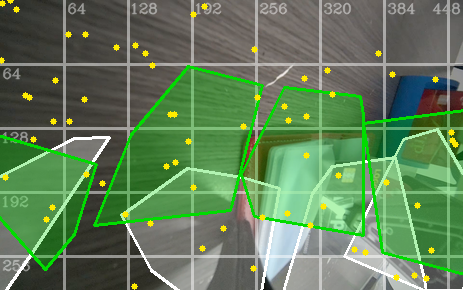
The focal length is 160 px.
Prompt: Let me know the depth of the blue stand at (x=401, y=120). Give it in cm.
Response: Around 20.5 centimeters.

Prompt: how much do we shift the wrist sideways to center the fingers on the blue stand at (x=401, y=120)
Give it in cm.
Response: 21.4 centimeters right.

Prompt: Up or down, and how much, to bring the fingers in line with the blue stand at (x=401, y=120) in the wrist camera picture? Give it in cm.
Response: 1.7 centimeters up.

